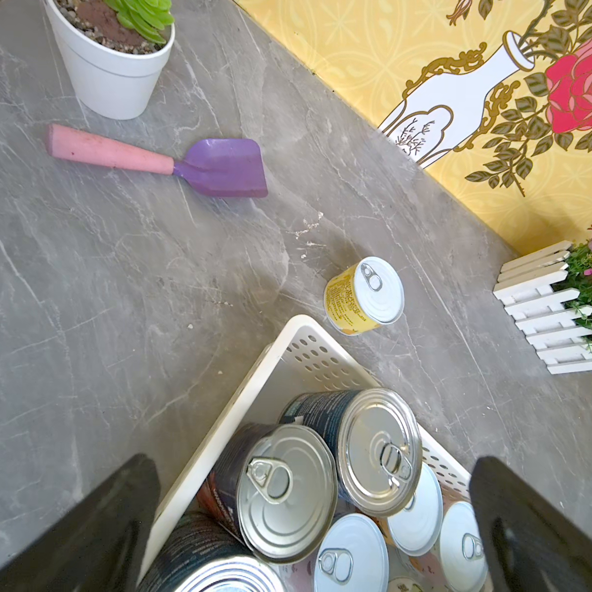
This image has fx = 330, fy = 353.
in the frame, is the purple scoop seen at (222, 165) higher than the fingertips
yes

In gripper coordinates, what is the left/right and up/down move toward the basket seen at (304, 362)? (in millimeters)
left: 4, then down: 129

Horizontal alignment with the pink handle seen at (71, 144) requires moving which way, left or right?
left

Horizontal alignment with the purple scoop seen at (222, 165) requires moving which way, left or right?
left

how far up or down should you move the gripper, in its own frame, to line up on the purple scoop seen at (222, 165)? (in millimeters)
up: 35

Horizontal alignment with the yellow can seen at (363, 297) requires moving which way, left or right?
right

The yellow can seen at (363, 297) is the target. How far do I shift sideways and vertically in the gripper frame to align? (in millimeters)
right: 60, then down: 84

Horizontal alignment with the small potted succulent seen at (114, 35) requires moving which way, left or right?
left

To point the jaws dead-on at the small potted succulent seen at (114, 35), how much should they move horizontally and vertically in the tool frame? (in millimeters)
left: 160, then up: 138

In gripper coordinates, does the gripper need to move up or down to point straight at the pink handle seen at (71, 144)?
up

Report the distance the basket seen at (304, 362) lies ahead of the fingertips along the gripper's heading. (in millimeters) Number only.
206

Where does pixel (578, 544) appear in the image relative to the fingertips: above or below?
below

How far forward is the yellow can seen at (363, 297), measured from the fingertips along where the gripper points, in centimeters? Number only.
25.5

